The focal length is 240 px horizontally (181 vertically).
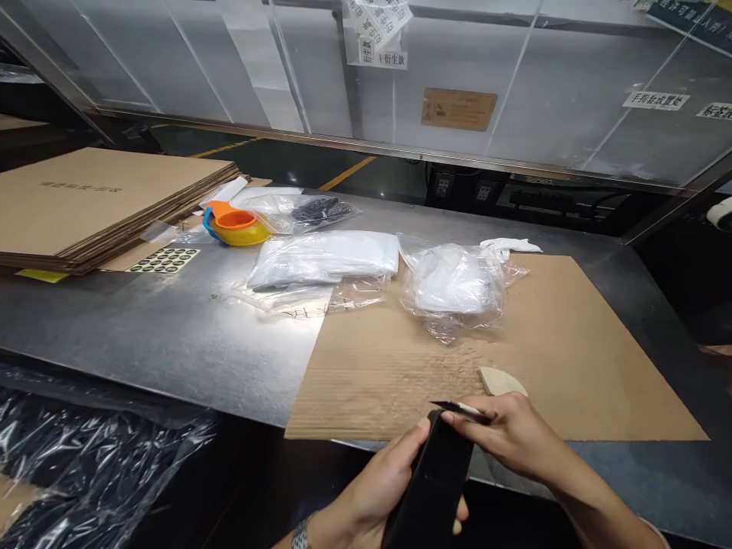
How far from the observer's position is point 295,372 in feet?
1.236

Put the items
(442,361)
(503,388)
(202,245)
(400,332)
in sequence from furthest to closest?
(202,245), (400,332), (442,361), (503,388)

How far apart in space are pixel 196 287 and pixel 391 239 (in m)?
0.392

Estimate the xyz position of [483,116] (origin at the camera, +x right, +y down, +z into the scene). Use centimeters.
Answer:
(24.5, -43.6, 46.6)

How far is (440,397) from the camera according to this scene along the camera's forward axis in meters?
0.323

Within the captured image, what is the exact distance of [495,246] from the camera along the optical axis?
52.8cm

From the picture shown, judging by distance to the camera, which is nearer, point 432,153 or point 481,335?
point 481,335

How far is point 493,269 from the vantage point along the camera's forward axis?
43.2 cm

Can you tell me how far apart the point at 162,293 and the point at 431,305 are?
1.602ft

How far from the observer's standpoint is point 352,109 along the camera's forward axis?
550 millimetres

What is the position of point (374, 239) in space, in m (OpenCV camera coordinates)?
(0.024, -0.102, 0.537)

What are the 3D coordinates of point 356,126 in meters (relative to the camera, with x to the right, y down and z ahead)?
(-0.016, -0.458, 0.579)

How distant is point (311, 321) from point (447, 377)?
0.249m

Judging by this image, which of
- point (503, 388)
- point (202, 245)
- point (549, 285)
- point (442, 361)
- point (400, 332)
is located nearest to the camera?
point (503, 388)

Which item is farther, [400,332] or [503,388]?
[400,332]

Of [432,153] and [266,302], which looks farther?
[432,153]

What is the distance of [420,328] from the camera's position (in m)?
0.396

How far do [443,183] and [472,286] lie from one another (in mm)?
678

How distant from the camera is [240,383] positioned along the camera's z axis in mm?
376

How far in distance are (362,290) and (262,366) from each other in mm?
216

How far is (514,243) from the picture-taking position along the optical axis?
1.760 feet

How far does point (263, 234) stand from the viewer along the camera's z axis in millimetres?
606

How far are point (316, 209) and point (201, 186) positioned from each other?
0.340 m
